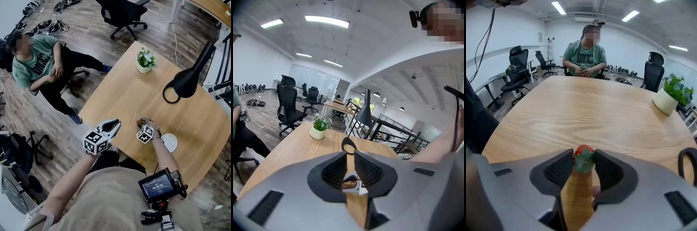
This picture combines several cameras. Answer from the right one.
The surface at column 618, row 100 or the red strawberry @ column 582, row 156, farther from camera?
The surface at column 618, row 100.

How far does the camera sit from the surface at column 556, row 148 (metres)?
0.122 m.

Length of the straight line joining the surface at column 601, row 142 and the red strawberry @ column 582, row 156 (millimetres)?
48 mm.

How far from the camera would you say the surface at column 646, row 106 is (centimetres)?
22.8 cm.

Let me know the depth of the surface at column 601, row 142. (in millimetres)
132 mm.

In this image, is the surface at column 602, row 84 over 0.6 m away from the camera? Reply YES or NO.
NO.

